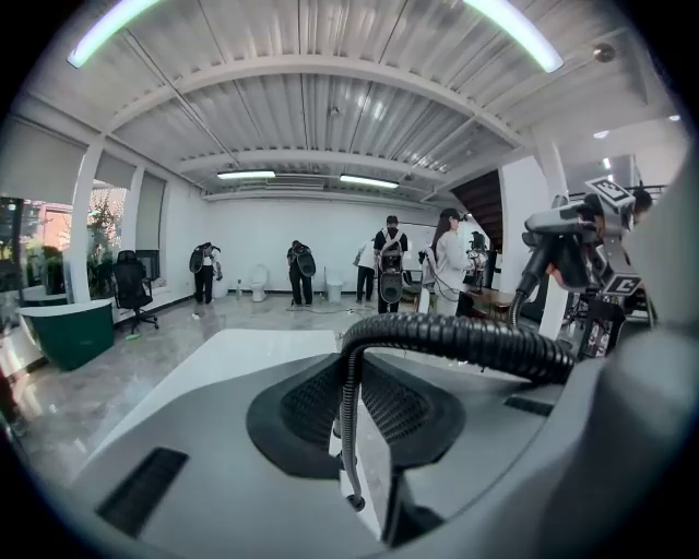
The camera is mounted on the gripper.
1. At which pixel can you see a white toilet, and how far away, in feet? Don't guess: give 'skip' if it isn't shown.
(259, 286), 10.7 feet
